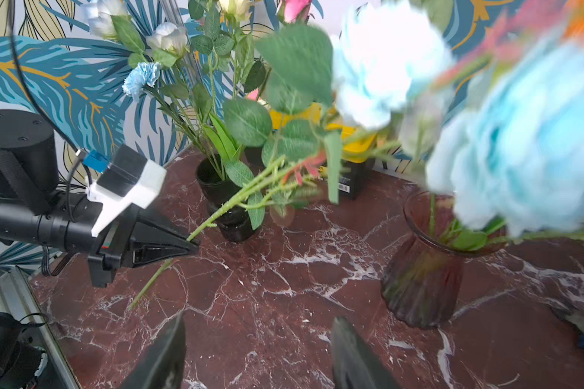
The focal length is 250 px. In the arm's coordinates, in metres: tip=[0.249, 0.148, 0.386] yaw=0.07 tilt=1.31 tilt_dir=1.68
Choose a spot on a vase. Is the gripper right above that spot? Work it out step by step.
Vase: at (423, 274)
Spot straight below the gripper: below the picture
Gap right in the picture ~ 0.185 m
Gap up in the picture ~ 0.138 m
Picture right, in the arm's axes = (cos(yaw), sin(yaw)) = (cos(0.07), sin(0.07)) = (0.998, 0.070)
Picture up, in the arm's axes = (-sin(yaw), cos(yaw)) = (-0.070, 0.998)
Move = gap right * picture right + gap up * picture up = 0.185 * (0.998, 0.070) + 0.138 * (-0.070, 0.998) = (0.175, 0.151) m
Target = tip + move = (0.249, 0.148) + (0.175, 0.151) = (0.424, 0.299) m
Distance to move = sqrt(0.175**2 + 0.151**2) = 0.231 m
Lined up (within 0.02 m)? 0.231 >= 0.02, so no
